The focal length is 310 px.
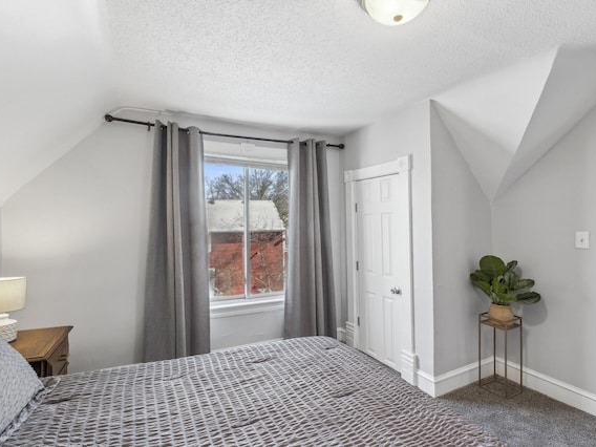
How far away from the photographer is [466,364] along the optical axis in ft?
8.92

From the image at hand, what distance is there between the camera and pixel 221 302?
3050mm

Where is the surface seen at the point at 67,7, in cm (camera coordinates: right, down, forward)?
(-94, -88, 125)

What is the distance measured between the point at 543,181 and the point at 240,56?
2.48m

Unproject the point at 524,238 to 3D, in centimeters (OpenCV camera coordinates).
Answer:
(189, 13, 268)

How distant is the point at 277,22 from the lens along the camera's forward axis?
1512mm

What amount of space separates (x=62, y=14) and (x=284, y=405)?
185 cm

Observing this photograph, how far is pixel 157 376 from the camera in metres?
1.53

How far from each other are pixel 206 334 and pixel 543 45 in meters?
3.05

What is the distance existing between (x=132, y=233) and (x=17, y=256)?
0.78 m

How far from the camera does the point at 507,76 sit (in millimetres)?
2041

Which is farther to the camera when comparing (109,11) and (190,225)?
(190,225)

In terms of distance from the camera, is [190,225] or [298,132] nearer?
[190,225]

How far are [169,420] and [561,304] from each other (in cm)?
282

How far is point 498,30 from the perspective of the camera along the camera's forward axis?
1.63 meters

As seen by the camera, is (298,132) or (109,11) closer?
(109,11)

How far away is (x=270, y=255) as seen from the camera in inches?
131

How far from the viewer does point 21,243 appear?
7.44ft

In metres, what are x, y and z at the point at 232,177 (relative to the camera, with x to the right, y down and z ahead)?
(-0.67, -0.46, 3.16)

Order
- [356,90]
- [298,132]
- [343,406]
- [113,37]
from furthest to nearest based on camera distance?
1. [298,132]
2. [356,90]
3. [113,37]
4. [343,406]

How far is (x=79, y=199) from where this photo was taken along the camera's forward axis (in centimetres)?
245

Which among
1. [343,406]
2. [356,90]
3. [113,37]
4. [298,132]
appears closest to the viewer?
[343,406]

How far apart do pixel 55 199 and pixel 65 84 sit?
1.07 m
